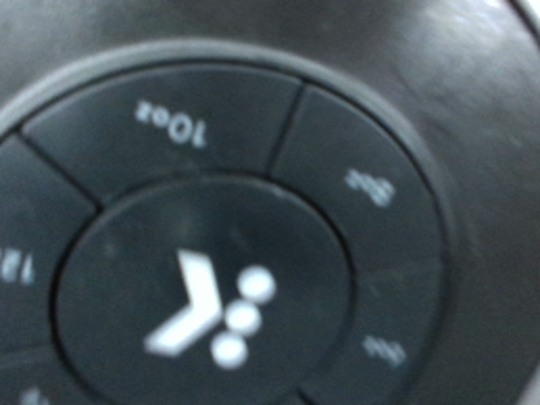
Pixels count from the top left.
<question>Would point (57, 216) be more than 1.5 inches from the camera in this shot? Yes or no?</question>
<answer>Yes</answer>
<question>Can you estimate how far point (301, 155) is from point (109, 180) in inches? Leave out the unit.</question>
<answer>0.9</answer>
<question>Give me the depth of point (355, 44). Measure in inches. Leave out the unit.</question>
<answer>2.9</answer>
